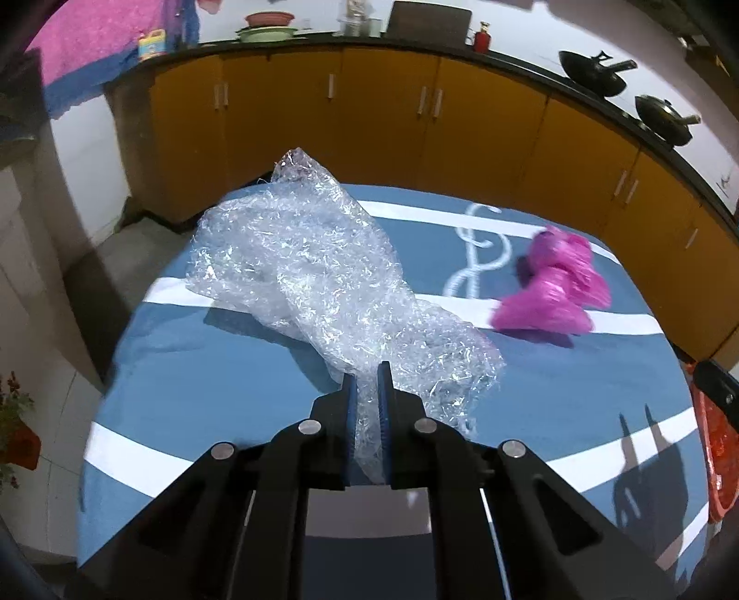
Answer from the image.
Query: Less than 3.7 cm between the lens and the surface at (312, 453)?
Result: no
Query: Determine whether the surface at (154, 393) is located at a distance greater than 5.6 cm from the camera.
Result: yes
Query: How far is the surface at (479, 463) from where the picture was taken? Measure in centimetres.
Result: 6
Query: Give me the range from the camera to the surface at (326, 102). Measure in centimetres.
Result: 94
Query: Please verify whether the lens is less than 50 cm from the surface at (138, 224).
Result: no
